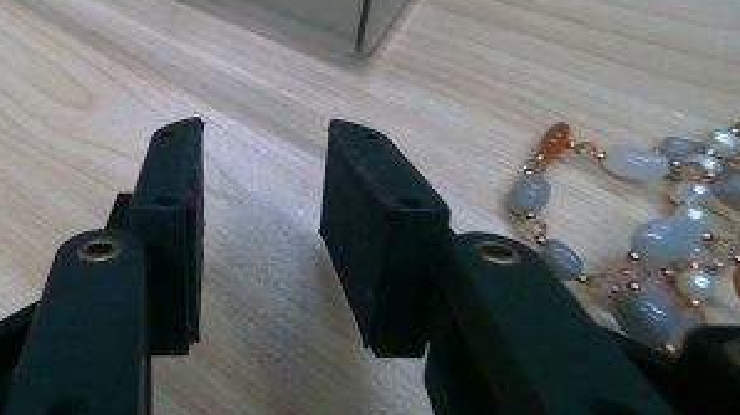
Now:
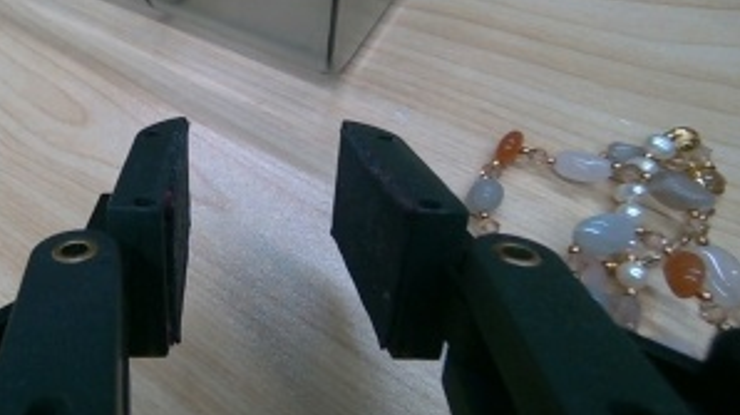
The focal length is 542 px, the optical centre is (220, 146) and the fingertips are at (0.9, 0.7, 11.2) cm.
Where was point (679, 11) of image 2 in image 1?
out of view
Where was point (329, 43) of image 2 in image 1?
[360, 23]
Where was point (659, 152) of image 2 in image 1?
[721, 149]
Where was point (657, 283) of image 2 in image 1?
[721, 293]
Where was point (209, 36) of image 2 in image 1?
[225, 14]
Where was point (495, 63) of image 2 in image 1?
[535, 48]
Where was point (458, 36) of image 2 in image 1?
[493, 18]
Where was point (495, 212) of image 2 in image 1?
[541, 212]
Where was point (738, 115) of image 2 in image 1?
out of view
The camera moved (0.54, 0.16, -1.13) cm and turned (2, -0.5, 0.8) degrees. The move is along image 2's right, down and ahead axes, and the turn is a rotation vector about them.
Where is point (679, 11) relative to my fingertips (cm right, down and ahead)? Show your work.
In image 1: out of view, so can't triangulate
Depth by eye: about 15.6 cm
Right of the camera: about 13.4 cm
Down from the camera: about -3.9 cm
Offset = (right, down, depth) - fingertips = (13.4, -3.9, 15.6) - (0.9, 0.7, 11.2) = (12.5, -4.6, 4.4) cm
Between the fingers? no
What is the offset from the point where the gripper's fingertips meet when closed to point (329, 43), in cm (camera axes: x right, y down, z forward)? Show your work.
In image 1: (360, 23)
Lens distortion: small
With the camera's turn undone = (360, 23) rotated by (-2, 0.5, -0.8) degrees = (362, 41)
Disparity in x = 362 - 329 = 33 px
Pixels from centre = 362 - 220 = 142 px
Depth = (focal length * move right - pixels from centre * move ahead) / disparity = (542 * 0.54 - 142 * (-1.13)) / 33 = (292.68 - (-160.46)) / 33 = 453.14 / 33 = 13.7 cm
Right of the camera = (x - centre x) * depth / focal length = (329 - 220) * 13.7 / 542 = 2.8 cm
Down from the camera = (y - centre y) * depth / focal length = (43 - 146) * 13.7 / 542 = -2.6 cm
Offset = (right, down, depth) - fingertips = (2.8, -2.6, 13.7) - (0.9, 0.7, 11.2) = (1.9, -3.3, 2.5) cm
Between the fingers? no
